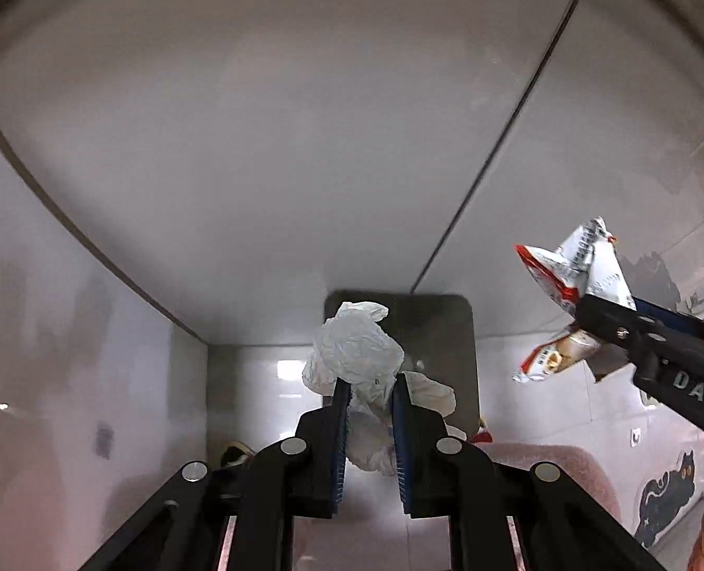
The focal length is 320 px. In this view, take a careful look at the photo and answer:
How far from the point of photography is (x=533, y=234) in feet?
0.950

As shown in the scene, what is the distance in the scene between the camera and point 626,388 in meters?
0.722

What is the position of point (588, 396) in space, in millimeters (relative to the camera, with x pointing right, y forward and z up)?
(681, 709, -314)

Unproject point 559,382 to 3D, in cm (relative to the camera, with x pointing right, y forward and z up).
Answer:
(56.8, 72.2, -26.1)

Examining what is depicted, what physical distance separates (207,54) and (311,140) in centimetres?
8.8

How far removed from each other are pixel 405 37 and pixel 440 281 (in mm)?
302

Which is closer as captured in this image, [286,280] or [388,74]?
[388,74]

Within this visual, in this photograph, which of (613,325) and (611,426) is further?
(611,426)

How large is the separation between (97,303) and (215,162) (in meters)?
0.235

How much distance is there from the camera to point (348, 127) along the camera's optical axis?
182 mm

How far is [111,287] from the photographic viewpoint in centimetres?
30.9

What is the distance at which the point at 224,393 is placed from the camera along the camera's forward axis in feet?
2.122

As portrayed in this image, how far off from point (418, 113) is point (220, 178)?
0.474 feet

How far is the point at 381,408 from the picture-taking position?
0.381ft

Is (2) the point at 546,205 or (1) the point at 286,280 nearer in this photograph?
(2) the point at 546,205

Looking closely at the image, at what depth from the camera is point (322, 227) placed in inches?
11.11

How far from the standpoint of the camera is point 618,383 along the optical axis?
0.728m

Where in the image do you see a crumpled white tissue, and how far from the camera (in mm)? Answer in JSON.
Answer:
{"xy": [356, 354], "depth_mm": 123}
